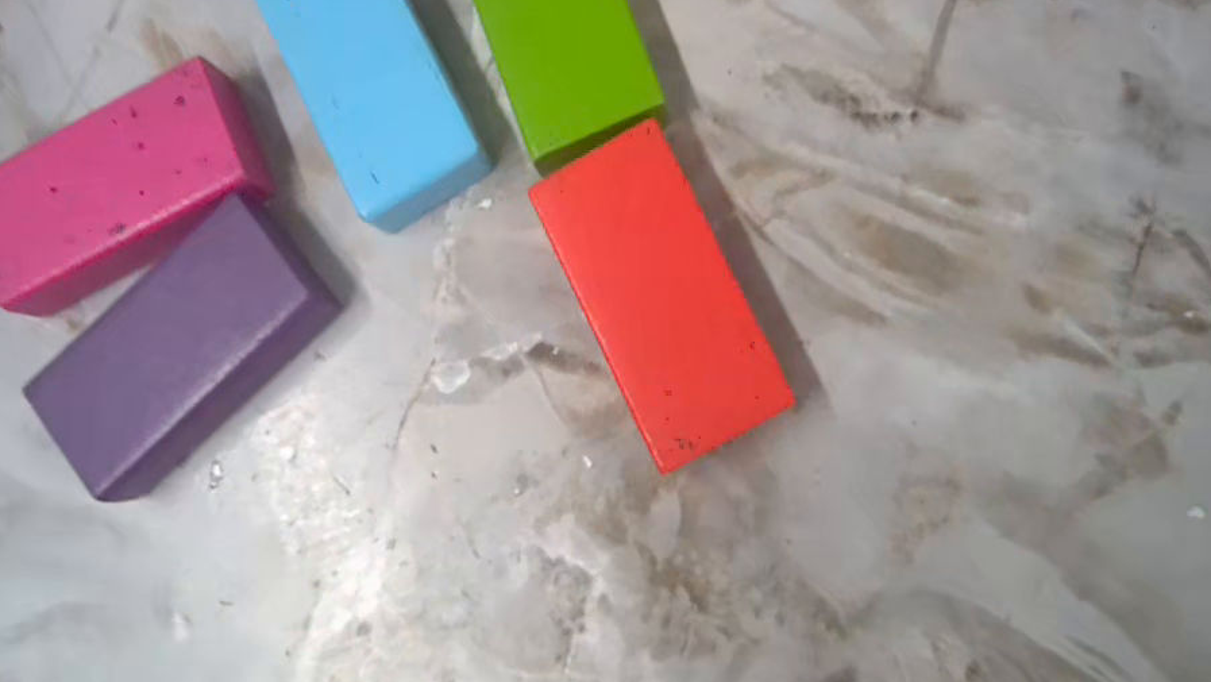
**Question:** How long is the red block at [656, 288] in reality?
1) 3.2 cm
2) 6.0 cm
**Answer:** 2

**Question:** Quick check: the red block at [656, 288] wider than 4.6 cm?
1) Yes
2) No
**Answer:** 2

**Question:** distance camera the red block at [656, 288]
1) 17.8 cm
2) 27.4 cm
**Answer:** 1

